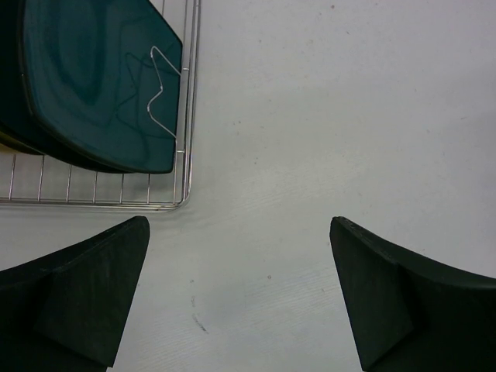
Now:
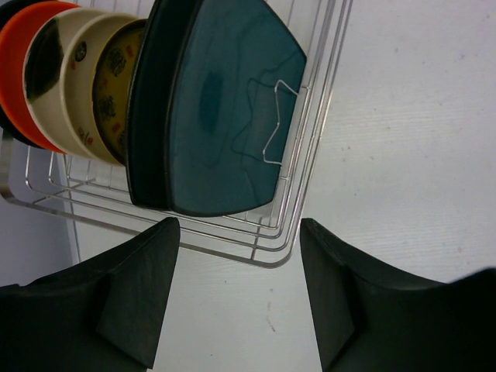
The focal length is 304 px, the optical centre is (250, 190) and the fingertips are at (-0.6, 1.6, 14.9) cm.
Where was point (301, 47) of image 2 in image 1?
[177, 36]
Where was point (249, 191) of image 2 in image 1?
[143, 154]
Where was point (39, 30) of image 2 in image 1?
out of view
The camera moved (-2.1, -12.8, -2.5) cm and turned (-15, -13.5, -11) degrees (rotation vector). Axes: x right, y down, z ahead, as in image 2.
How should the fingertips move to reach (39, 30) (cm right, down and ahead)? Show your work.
In image 1: out of view, so can't triangulate
Estimated depth ≈ 25.6 cm
Right of the camera ≈ -18.0 cm
Down from the camera ≈ -13.6 cm
Offset = (right, down, depth) - fingertips = (-18.0, -13.6, 25.6) - (-0.6, 1.6, 14.9) = (-17.4, -15.2, 10.7) cm
Between the fingers? no
